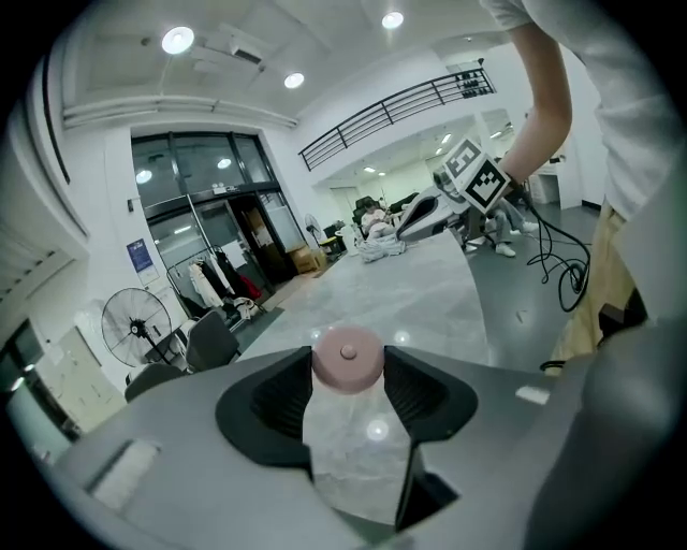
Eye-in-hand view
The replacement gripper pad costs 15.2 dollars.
From where this photo was taken, how far away is the point at (279, 146)? Report lengths in feet.
13.5 feet

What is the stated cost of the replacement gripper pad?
The stated cost of the replacement gripper pad is 15.2 dollars.

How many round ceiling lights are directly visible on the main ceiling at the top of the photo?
Three round ceiling lights are directly visible on the main ceiling.

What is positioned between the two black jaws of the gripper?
A round, pinkish object is positioned between the two black jaws.

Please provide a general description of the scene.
The photo is a wide fisheye view of a bright indoor workspace with white walls and a long, pale, glossy tabletop. Clothes hang on a rack near a dark-framed glass entrance, and a railing runs along an upper level. A person stands at the right near a cube-shaped object bearing black-and-white markers, while someone else is seated in the background.

